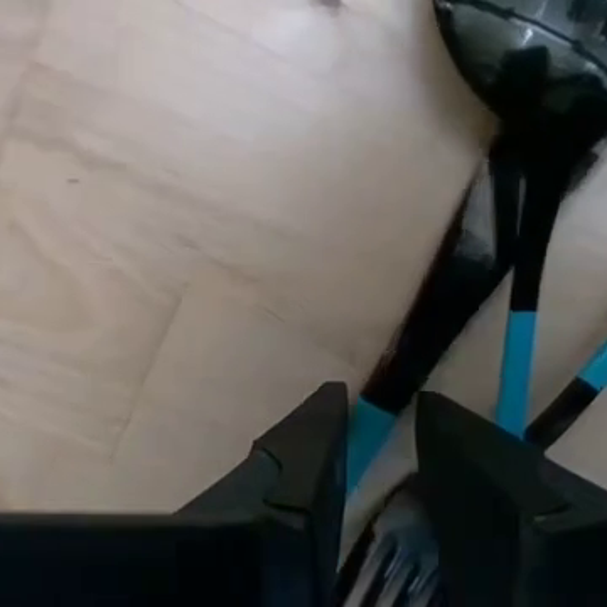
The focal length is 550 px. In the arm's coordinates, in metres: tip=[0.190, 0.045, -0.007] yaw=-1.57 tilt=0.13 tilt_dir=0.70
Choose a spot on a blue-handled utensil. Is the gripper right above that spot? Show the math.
Blue-handled utensil: at (373, 424)
Going straight down, the gripper lands at: (386, 392)
Offset right in the image ≈ -0.002 m
Offset up in the image ≈ -0.008 m
Image right, in the arm's axes = (cos(yaw), sin(yaw)) = (cos(-1.57), sin(-1.57)) = (0.001, -1.000)
Image up, in the arm's axes = (-sin(yaw), cos(yaw)) = (1.000, 0.001)
Move = offset right · image right + offset up · image up = -0.002 · (0.001, -1.000) + (-0.008) · (1.000, 0.001) = (-0.008, 0.002) m
Goal = tip + move = (0.190, 0.045) + (-0.008, 0.002) = (0.182, 0.047) m
Length of the move = √((-0.008)² + 0.002²) = 0.008 m
Lined up (within 0.02 m)? 0.008 < 0.02, so yes
